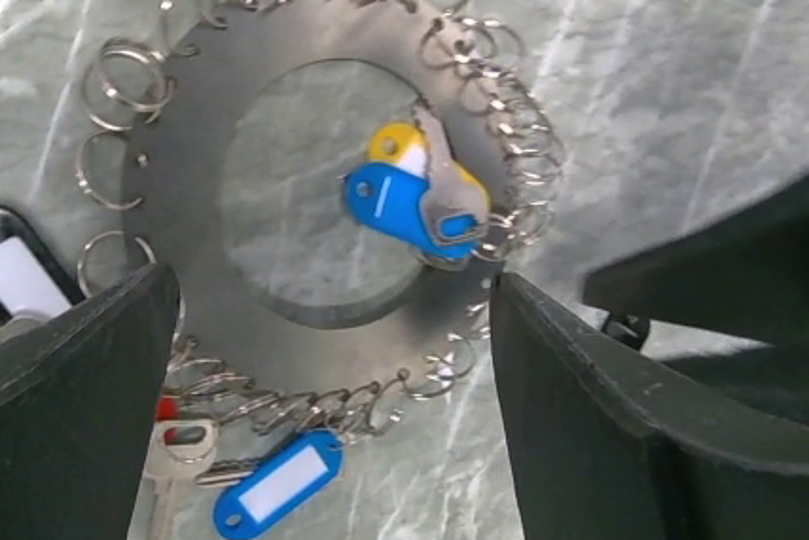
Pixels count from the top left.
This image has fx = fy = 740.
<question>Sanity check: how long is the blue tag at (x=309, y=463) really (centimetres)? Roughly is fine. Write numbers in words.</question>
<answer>Five centimetres.</answer>
